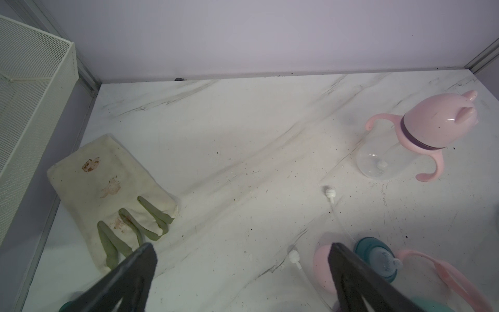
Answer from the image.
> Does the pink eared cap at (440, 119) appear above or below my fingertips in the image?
In the image, the pink eared cap at (440, 119) is above the fingertips.
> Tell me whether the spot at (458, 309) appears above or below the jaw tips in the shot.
In the shot, the spot at (458, 309) is below the jaw tips.
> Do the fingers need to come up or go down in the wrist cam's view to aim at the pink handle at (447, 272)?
Should be down.
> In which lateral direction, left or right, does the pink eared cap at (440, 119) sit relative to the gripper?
For the pink eared cap at (440, 119), it's right.
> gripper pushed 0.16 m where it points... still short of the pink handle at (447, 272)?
no
